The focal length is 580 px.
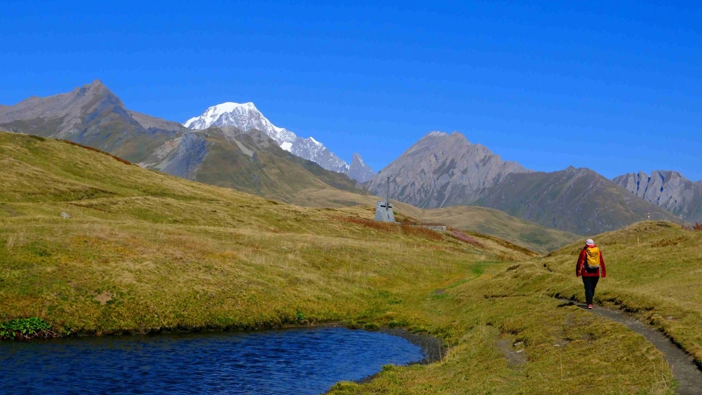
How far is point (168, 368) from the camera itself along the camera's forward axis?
30583mm

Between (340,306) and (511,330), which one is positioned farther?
(340,306)

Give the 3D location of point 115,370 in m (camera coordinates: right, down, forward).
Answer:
(-12.16, 8.93, 29.54)

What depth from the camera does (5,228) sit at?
48.8 m

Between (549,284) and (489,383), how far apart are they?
24.7 m

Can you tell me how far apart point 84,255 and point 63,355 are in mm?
16082

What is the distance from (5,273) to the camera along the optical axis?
40.4 meters

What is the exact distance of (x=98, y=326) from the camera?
124ft

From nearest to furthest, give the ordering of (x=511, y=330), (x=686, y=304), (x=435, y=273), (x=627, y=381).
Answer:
(x=627, y=381) → (x=686, y=304) → (x=511, y=330) → (x=435, y=273)

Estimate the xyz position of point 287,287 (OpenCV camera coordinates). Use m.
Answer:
(-5.79, 8.22, 52.90)

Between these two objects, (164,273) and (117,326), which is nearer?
(117,326)

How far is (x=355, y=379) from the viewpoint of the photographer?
100 ft

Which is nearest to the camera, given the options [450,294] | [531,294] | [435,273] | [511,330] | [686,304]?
[686,304]

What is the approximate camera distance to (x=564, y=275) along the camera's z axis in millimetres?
49237

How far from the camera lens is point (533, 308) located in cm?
4044

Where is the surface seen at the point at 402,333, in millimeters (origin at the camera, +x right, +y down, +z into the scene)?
(3932, 10473, 44636)

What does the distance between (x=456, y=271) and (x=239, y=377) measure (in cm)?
5369

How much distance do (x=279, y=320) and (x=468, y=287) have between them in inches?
868

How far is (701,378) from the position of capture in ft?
65.2

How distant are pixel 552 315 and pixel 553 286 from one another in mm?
10249

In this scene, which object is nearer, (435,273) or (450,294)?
(450,294)

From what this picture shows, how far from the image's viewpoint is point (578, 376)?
2263 cm

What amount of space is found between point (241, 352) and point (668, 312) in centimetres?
2355
